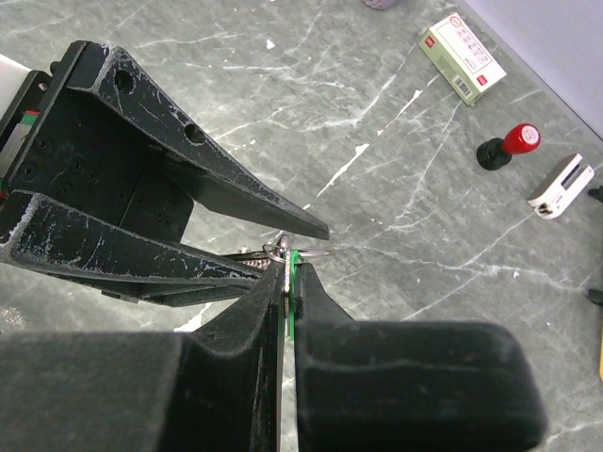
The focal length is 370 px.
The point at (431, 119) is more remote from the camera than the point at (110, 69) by 0.377m.
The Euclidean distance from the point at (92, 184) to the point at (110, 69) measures 0.043m.
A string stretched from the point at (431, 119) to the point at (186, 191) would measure 0.408m.
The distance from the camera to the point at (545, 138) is 0.533m.
